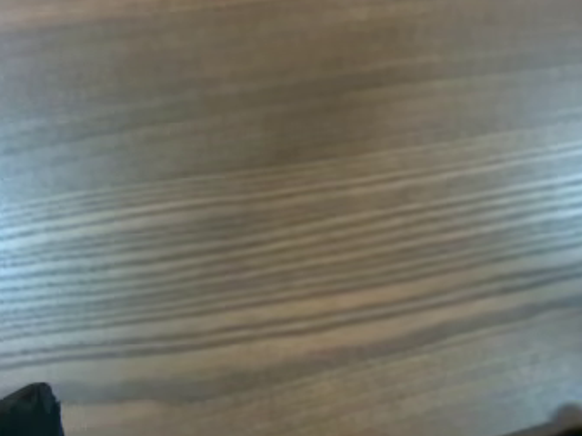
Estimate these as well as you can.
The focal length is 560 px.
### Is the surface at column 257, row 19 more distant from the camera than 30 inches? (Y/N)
N.

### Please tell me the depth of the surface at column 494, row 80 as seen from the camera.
16.3 inches.

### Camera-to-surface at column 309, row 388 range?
15.0 inches.

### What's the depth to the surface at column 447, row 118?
16.0 inches.

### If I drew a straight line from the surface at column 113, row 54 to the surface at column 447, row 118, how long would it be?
9.5 inches.

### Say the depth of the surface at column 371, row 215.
15.6 inches.

